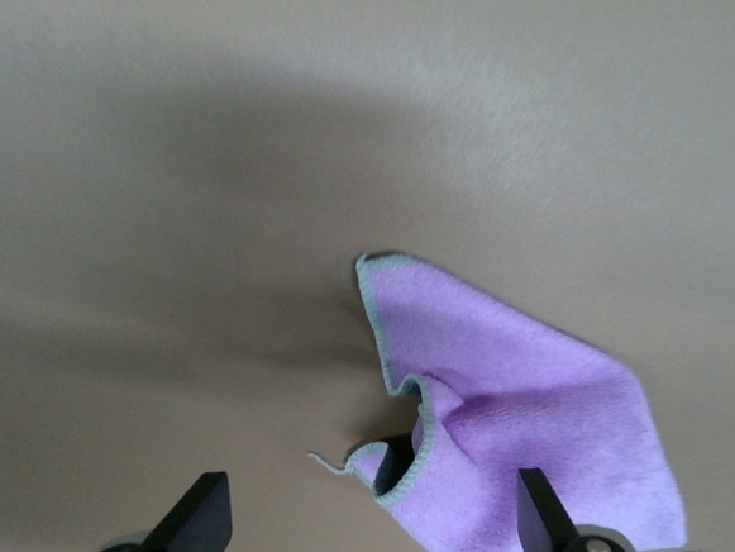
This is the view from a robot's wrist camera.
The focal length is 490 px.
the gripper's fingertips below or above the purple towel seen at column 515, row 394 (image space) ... below
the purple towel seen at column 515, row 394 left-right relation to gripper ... right
